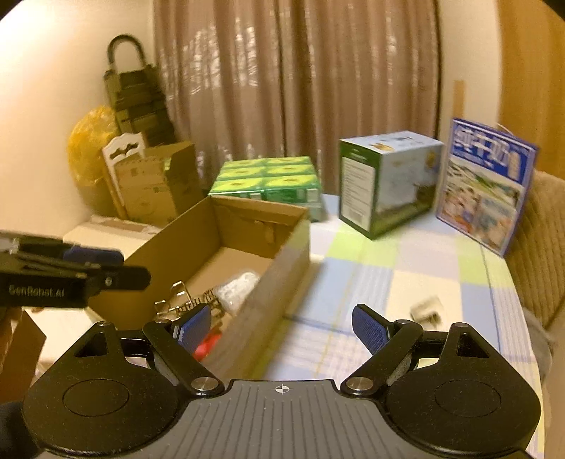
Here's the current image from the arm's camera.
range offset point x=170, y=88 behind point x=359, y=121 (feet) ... 1.0
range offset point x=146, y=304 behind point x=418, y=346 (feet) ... 1.0
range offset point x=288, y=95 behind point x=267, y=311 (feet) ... 3.1
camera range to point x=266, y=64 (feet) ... 4.3
